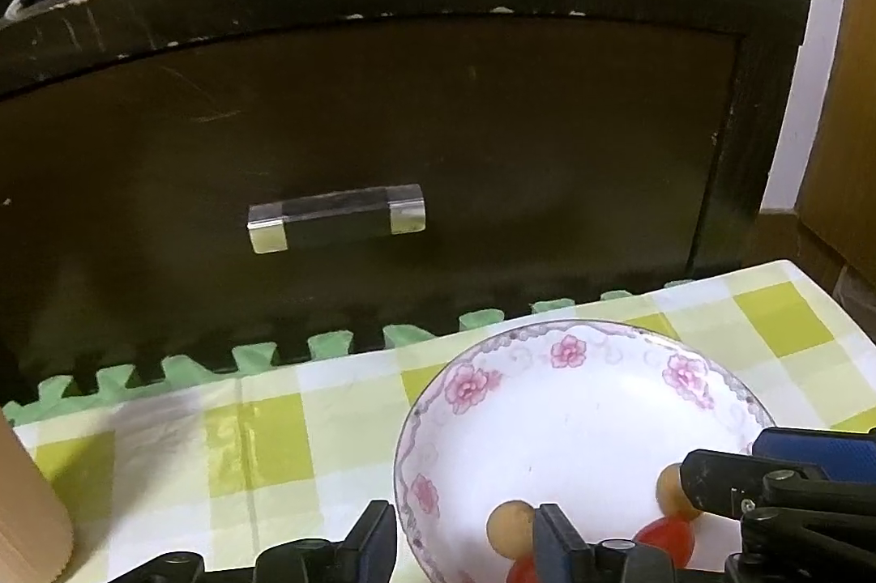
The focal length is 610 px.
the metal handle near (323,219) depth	11.4 in
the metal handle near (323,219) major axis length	3.5 in
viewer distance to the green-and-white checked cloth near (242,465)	11.5 in
